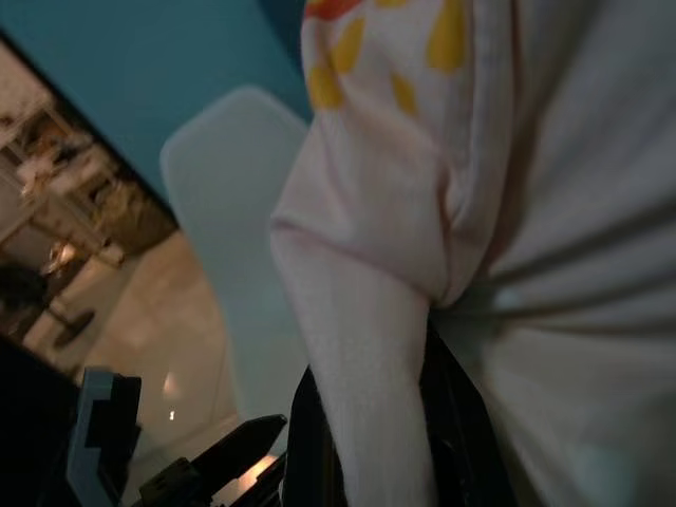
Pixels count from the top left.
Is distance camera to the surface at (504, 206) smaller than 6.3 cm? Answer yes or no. No.
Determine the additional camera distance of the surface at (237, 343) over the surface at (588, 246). 79 cm more distance.
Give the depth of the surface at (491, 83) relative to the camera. The surface at (491, 83) sits about 7 cm away.
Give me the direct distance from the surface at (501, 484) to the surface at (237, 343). Just about 85 cm.
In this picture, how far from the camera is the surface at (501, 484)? The camera is 6 cm from the surface at (501, 484).
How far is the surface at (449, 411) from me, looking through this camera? Approximately 7 cm.
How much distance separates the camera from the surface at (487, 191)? Its depth is about 8 cm.
